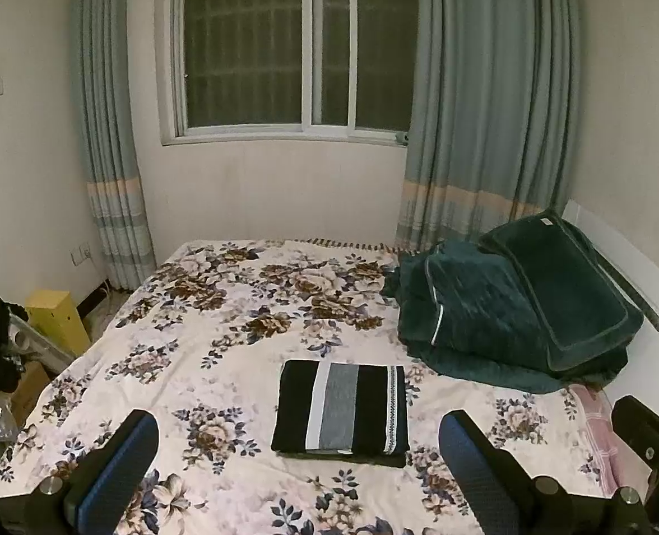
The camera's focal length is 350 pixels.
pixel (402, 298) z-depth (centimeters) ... 116
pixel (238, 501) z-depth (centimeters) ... 57
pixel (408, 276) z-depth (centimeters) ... 118
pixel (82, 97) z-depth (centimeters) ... 142
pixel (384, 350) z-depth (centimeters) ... 102
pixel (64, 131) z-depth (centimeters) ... 147
